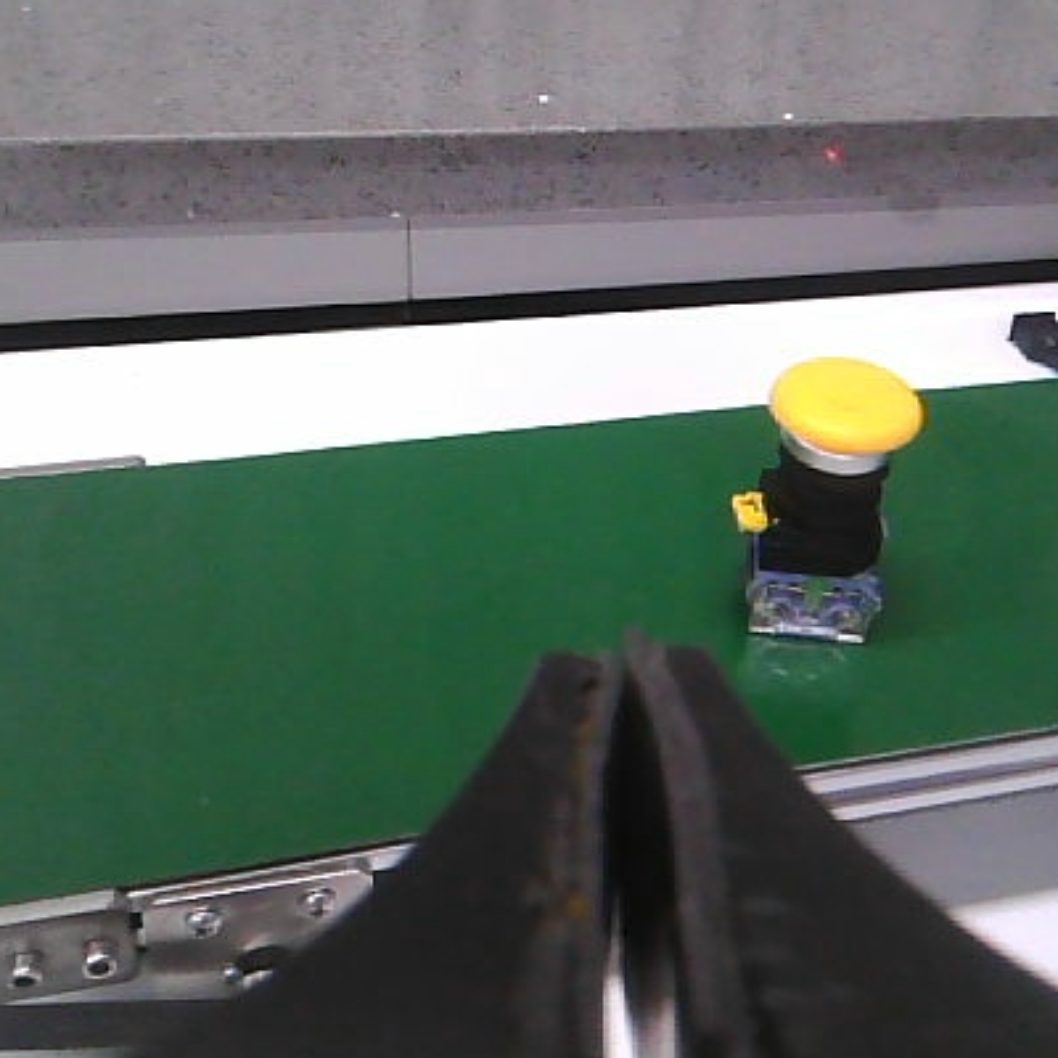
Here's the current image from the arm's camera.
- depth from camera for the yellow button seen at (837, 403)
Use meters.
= 0.334
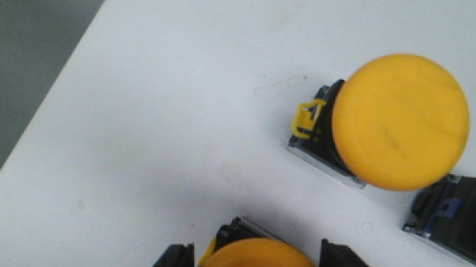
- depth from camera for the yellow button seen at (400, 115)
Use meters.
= 0.112
